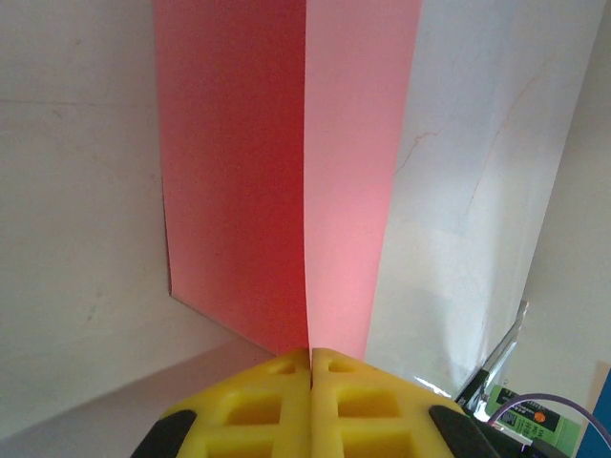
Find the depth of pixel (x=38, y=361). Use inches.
Approximately 3 inches.
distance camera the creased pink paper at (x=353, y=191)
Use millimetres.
Estimated at 135 millimetres.
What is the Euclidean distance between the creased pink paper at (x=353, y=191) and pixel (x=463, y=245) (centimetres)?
Just about 17 centimetres.
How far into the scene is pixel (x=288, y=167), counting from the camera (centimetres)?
8 centimetres.
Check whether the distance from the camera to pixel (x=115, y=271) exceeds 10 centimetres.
no
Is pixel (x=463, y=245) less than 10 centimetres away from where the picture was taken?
no
